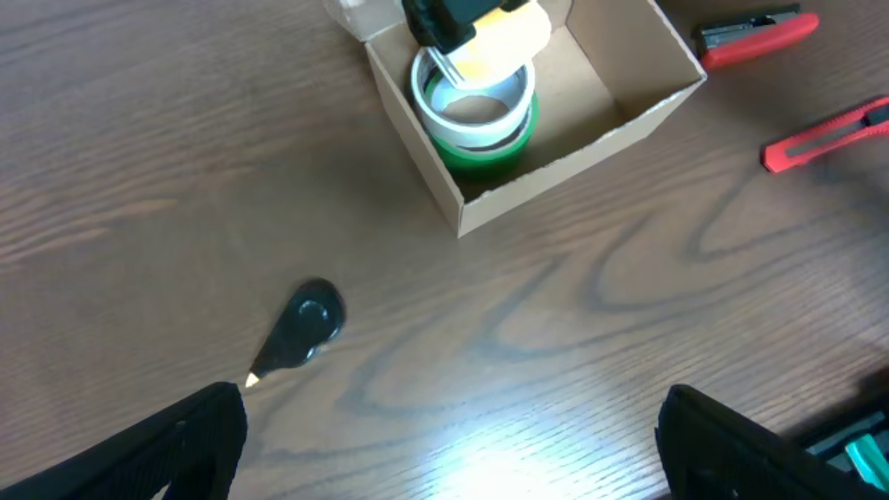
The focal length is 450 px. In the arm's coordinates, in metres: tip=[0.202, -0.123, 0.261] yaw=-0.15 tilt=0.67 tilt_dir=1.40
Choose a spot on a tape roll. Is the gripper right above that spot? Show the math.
Tape roll: pixel (514, 90)
Going straight down, the gripper lands at: (441, 364)
Gap right in the picture ≈ 0.050 m
Gap up in the picture ≈ 0.191 m
Picture right, in the arm's axes = (cos(yaw), sin(yaw)) = (cos(-0.15), sin(-0.15)) = (0.989, -0.149)
Picture up, in the arm's axes = (-sin(yaw), cos(yaw)) = (0.149, 0.989)
Move = gap right × picture right + gap up × picture up = 0.050 × (0.989, -0.149) + 0.191 × (0.149, 0.989) = (0.078, 0.181) m
Goal = tip + move = (0.202, -0.123) + (0.078, 0.181) = (0.280, 0.058) m
Distance to move = √(0.078² + 0.181²) = 0.197 m
Lined up (within 0.02 m)? 0.197 ≥ 0.02, so no
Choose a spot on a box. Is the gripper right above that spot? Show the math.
Box: pixel (618, 68)
Going straight down, the gripper lands at: (441, 364)
Gap right in the picture ≈ 0.147 m
Gap up in the picture ≈ 0.244 m
Picture right, in the arm's axes = (cos(yaw), sin(yaw)) = (cos(-0.15), sin(-0.15)) = (0.989, -0.149)
Picture up, in the arm's axes = (-sin(yaw), cos(yaw)) = (0.149, 0.989)
Move = gap right × picture right + gap up × picture up = 0.147 × (0.989, -0.149) + 0.244 × (0.149, 0.989) = (0.182, 0.219) m
Goal = tip + move = (0.202, -0.123) + (0.182, 0.219) = (0.384, 0.096) m
Distance to move = √(0.182² + 0.219²) = 0.285 m
Lined up (within 0.02 m)? 0.285 ≥ 0.02, so no
